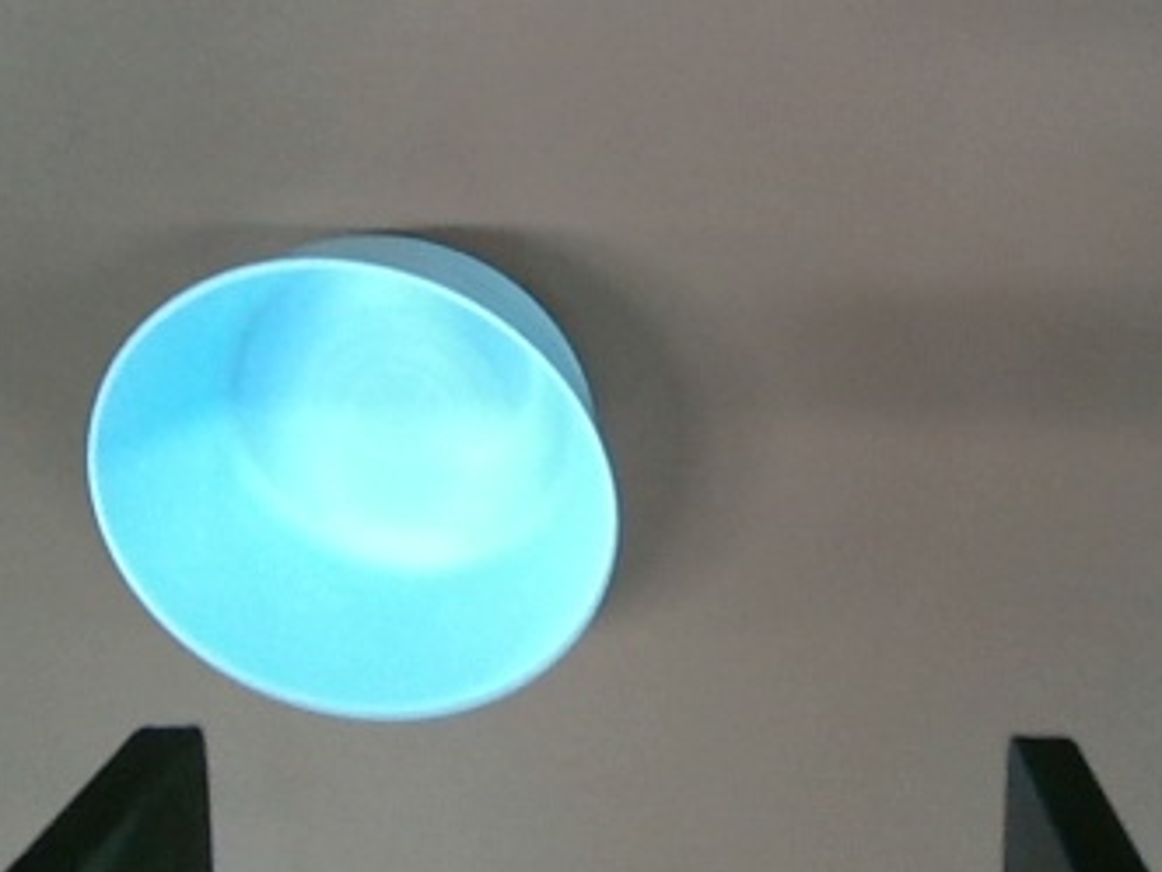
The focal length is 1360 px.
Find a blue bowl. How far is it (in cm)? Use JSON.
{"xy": [358, 478], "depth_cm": 34.7}
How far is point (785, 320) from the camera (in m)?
0.324
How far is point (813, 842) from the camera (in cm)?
38.5
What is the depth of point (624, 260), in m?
0.321
